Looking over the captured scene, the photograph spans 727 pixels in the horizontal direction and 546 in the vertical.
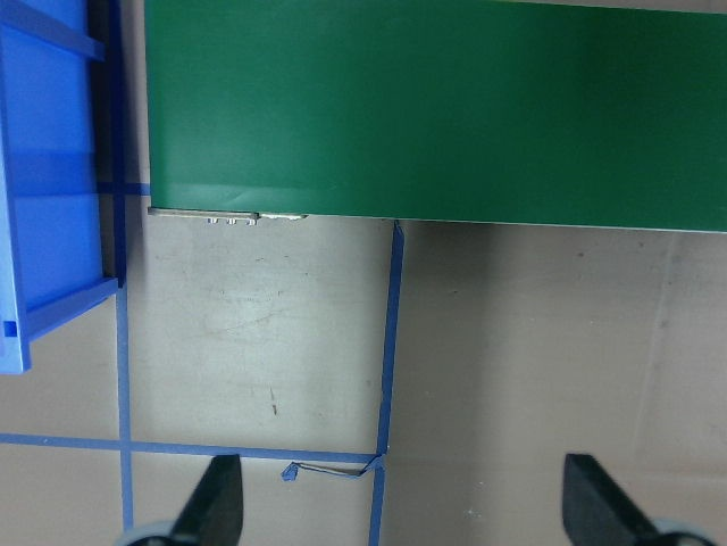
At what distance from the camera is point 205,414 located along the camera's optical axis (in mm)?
488

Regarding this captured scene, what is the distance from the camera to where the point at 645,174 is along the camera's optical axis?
37.9cm

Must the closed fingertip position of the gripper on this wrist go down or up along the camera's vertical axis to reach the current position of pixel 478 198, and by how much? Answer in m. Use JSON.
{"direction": "up", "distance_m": 0.113}

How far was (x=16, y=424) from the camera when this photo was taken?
48.8cm

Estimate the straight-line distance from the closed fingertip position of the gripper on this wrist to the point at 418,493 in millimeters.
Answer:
378

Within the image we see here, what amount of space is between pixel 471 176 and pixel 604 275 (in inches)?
6.90

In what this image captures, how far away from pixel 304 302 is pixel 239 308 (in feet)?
0.193

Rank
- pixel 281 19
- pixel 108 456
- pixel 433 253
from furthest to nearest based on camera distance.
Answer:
pixel 108 456, pixel 433 253, pixel 281 19

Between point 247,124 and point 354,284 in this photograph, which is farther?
point 354,284

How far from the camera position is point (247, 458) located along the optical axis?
0.497 metres

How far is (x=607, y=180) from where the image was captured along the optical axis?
0.379 meters

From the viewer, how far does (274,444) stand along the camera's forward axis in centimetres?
49.4

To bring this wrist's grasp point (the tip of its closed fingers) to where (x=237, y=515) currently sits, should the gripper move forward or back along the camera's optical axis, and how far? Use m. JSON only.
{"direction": "back", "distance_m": 0.020}

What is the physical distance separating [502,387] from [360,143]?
26.0 centimetres

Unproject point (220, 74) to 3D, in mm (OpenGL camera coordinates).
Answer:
(-100, 138, -361)

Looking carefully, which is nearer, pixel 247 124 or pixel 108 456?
pixel 247 124

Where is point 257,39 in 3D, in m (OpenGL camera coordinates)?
(-0.074, 0.160, -0.357)

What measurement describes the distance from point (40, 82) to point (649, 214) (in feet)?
1.427

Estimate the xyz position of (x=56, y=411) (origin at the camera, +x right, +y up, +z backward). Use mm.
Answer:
(-287, -126, -486)

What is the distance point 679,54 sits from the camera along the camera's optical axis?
363mm

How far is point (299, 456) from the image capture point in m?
0.496

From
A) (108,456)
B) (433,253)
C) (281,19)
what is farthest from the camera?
(108,456)

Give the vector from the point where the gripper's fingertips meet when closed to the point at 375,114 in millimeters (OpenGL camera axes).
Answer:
(-6, 170, -208)

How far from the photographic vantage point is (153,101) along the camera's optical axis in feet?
1.199

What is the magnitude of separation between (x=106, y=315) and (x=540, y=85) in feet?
1.321

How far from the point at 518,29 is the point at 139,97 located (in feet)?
0.981

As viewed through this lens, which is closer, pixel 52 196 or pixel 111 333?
pixel 52 196
